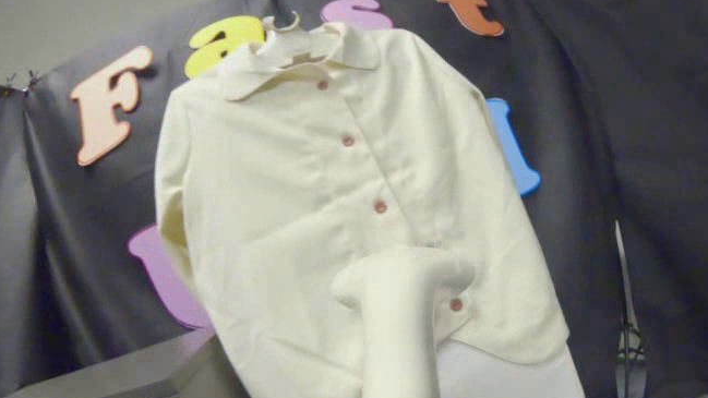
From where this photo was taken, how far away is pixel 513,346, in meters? 0.376m.
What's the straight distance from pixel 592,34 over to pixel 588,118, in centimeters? 36.1cm.
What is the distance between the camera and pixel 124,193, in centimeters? 73.1cm.
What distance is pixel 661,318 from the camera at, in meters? 0.803m.
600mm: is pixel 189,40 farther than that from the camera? Yep.
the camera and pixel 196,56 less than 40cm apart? Nope.
